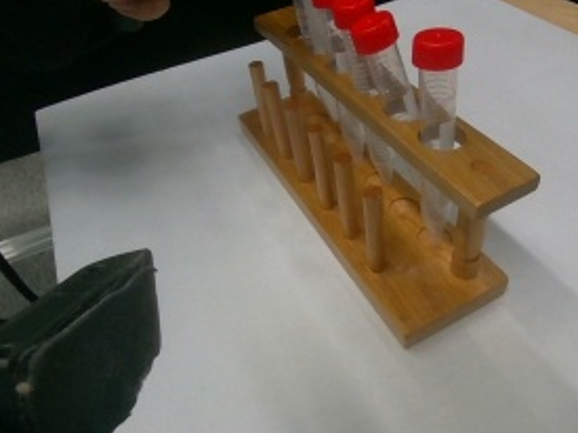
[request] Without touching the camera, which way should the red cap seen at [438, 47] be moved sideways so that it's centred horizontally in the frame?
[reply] Left.
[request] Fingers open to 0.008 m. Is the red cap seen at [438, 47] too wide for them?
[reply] Yep.
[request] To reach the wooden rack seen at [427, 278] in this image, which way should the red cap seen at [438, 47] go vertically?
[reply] Down.
